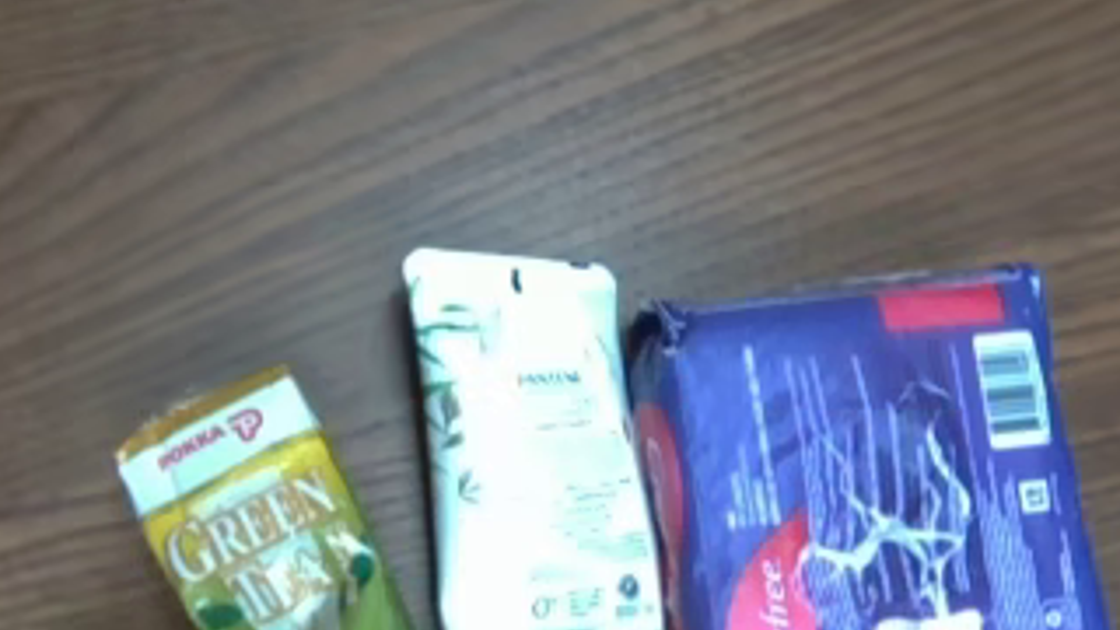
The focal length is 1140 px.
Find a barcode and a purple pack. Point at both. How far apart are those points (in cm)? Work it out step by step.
Barcode: at (1016, 400), depth ≈ 31.9 cm
Purple pack: at (890, 628), depth ≈ 30.6 cm
Gap in the image plane ≈ 7.3 cm
Depth gap = 31.9 − 30.6 = 1.3 cm
Distance = √(gap in the image plane² + depth gap²) = √(7.3² + 1.3²) = 7.4 cm
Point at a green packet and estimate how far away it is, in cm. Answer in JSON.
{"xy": [253, 523], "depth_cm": 30.1}
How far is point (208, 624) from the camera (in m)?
0.299
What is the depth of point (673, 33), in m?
0.385
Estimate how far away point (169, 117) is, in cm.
36.0
